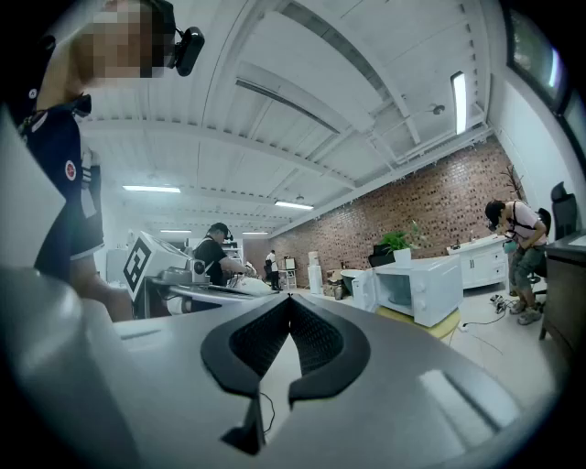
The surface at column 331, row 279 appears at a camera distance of 3597 mm.
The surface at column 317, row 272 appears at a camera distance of 4091 mm.
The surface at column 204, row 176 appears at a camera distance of 2497 mm.
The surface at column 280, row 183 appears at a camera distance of 3244 mm.
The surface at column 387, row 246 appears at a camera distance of 1852 mm.
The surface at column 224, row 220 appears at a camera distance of 4531 mm.
